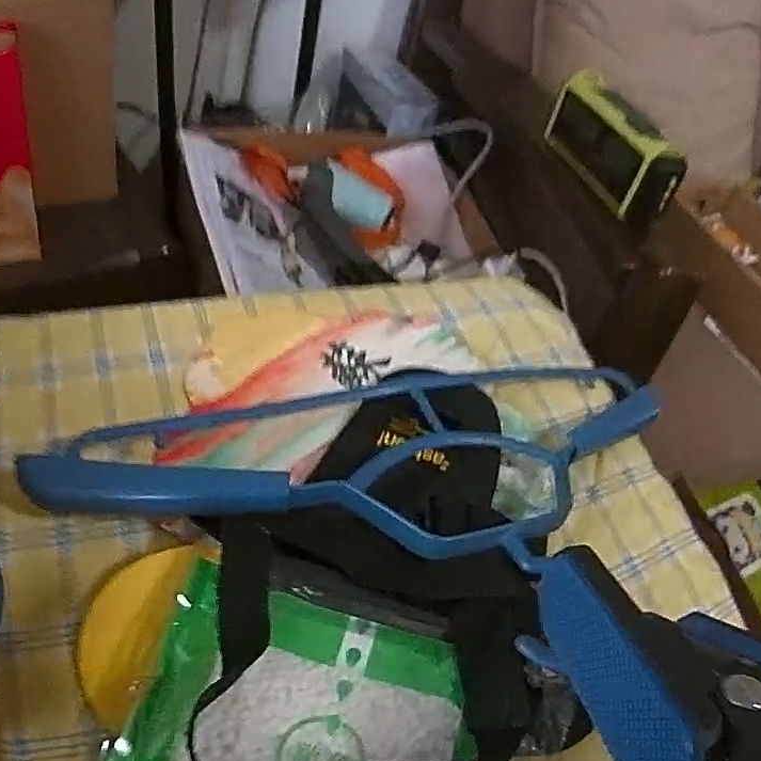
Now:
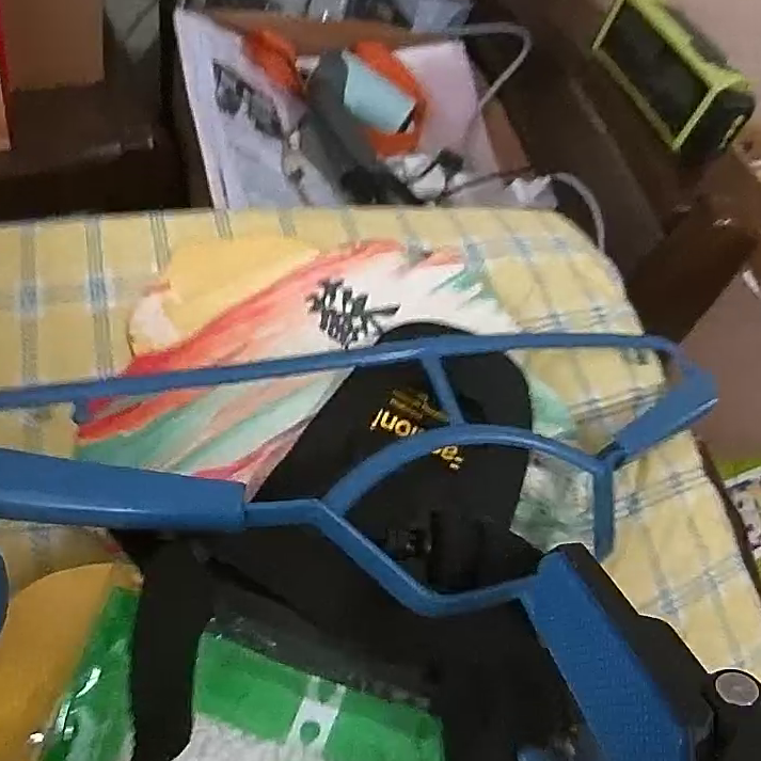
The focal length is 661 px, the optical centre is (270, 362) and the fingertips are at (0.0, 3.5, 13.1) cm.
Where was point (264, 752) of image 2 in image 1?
[320, 673]
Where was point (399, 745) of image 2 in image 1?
[424, 665]
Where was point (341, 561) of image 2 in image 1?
[365, 528]
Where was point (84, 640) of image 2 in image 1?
[174, 603]
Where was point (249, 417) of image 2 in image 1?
[285, 443]
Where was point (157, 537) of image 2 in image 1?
[221, 522]
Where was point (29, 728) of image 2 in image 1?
[130, 676]
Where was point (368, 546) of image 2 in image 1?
[385, 511]
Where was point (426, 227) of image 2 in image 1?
[408, 299]
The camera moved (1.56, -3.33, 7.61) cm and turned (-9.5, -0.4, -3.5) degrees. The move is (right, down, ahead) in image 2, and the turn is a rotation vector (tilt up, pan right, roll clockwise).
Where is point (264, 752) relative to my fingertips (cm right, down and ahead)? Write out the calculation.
Match in image 1: (320, 673)
Lens distortion: too large to triangulate
Estimated depth ≈ 16.3 cm
Right of the camera ≈ -0.2 cm
Down from the camera ≈ 11.0 cm
Offset = (right, down, depth) − fingertips = (-0.2, 11.0, 16.3) − (0.0, 3.5, 13.1) = (-0.2, 7.5, 3.2) cm
Between the fingers? no
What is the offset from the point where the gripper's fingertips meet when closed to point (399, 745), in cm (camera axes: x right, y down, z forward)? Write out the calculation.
Match in image 1: (424, 665)
Lens distortion: too large to triangulate
Estimated depth ≈ 16.7 cm
Right of the camera ≈ 3.8 cm
Down from the camera ≈ 11.2 cm
Offset = (right, down, depth) − fingertips = (3.8, 11.2, 16.7) − (0.0, 3.5, 13.1) = (3.8, 7.7, 3.6) cm
Between the fingers? no
